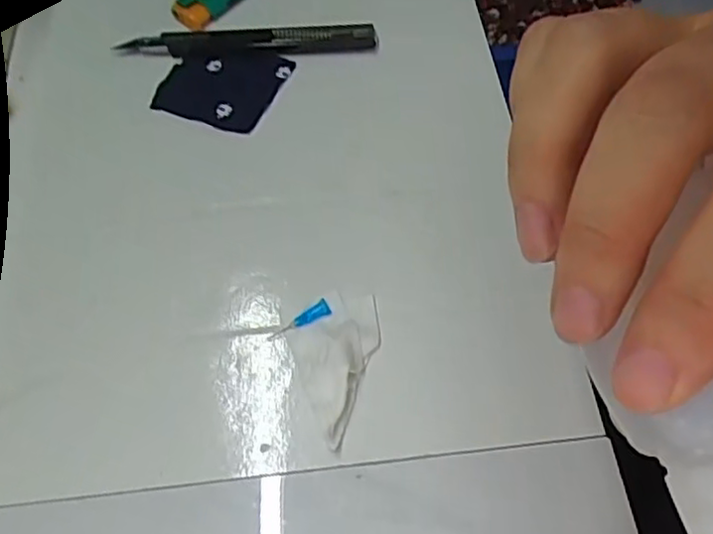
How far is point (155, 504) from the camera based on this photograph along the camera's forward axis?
261 millimetres

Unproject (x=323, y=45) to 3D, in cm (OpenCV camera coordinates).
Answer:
(-1.9, -12.6, 37.7)

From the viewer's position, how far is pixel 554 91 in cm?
12.4

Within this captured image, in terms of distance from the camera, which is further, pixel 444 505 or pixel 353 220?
pixel 353 220

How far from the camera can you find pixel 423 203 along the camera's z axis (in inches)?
13.05

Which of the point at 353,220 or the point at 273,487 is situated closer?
the point at 273,487

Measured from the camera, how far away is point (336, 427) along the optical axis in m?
0.27

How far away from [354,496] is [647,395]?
0.569 ft

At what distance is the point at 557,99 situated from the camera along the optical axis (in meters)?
0.12

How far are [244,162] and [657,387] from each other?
11.01 inches

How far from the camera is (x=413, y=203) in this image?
0.33 m

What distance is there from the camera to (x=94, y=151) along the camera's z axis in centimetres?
36.4

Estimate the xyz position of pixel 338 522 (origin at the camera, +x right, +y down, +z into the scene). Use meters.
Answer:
(-0.007, 0.098, 0.256)

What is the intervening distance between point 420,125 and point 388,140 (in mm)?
20

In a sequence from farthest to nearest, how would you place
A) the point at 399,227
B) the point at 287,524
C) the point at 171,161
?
1. the point at 171,161
2. the point at 399,227
3. the point at 287,524

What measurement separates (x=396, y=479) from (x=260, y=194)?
0.17 metres

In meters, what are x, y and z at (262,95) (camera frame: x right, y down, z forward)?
(-0.051, -0.094, 0.364)

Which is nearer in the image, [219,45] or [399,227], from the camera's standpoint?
[399,227]

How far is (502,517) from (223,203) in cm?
21.4

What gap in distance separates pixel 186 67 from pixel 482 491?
0.899ft

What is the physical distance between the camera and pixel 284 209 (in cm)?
35.1

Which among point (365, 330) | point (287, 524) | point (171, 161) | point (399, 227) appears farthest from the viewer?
point (171, 161)

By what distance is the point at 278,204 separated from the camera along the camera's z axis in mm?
351
